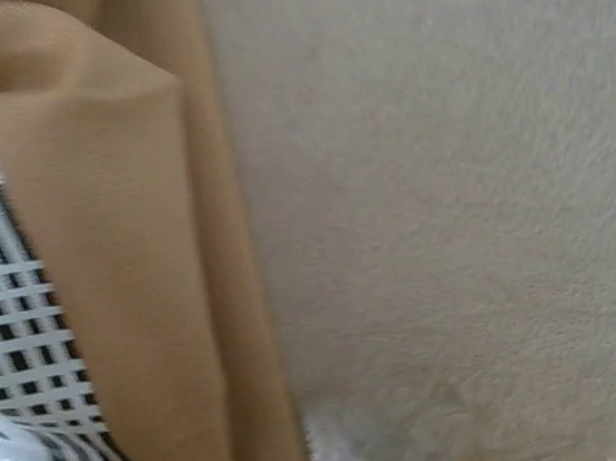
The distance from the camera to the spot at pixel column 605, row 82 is 8 cm.
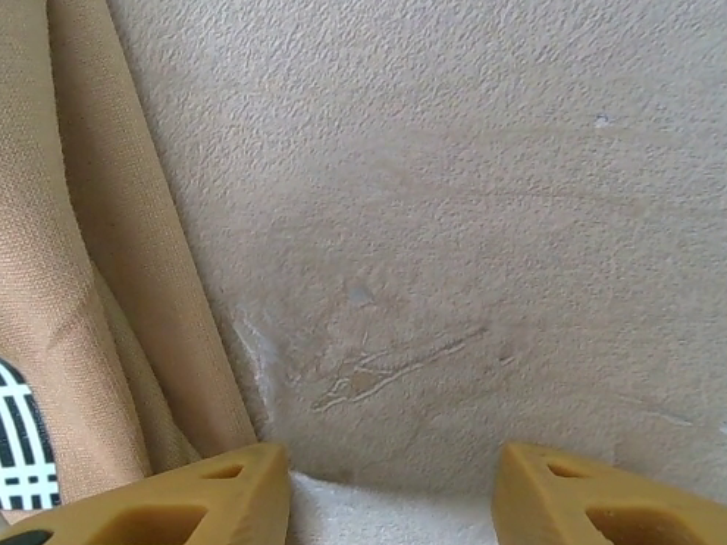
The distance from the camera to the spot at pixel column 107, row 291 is 10 cm.
